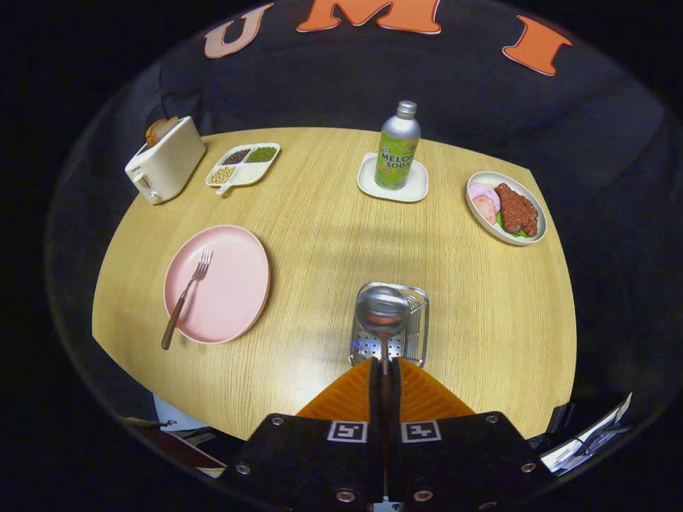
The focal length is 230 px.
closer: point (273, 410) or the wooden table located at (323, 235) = point (273, 410)
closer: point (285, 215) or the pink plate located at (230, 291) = pink plate located at (230, 291)
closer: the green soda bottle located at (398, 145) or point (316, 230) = green soda bottle located at (398, 145)
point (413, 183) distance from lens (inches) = 16.7
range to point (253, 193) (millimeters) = 431
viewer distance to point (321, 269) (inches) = 13.6
